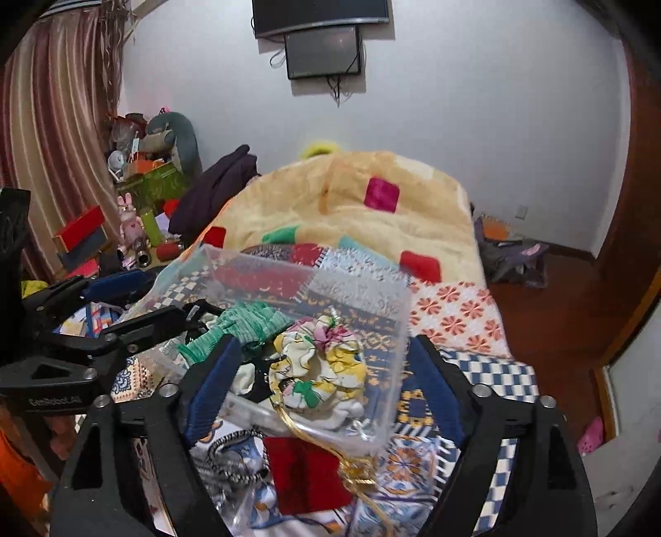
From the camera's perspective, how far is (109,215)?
1.29 metres

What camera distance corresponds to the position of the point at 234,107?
50.86 inches

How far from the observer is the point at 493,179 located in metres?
1.19

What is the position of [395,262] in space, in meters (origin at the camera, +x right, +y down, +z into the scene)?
(0.146, -0.023, 0.497)

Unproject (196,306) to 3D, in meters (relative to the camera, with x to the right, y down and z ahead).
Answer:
(-0.143, 0.037, 0.262)

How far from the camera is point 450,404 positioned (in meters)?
0.07

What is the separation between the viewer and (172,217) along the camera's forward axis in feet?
2.60

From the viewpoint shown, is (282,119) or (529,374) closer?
(529,374)

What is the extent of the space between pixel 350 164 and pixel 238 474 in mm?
701

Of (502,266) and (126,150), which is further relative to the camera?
(126,150)

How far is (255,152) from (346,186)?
1125 mm

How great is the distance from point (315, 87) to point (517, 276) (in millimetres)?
1497

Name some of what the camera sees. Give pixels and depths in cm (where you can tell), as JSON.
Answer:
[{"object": "red cloth", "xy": [305, 475], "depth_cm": 15.2}, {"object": "scrunchie", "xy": [318, 367], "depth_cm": 20.0}, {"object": "braided black-and-white cord", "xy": [231, 458]}, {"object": "glove", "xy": [243, 326], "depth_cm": 22.2}, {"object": "gold cord", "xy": [355, 471]}]

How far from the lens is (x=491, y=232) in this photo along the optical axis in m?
1.11

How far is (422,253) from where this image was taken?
1.677 ft

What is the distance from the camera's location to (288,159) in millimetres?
1464

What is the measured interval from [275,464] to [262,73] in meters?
1.67

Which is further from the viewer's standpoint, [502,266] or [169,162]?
[169,162]
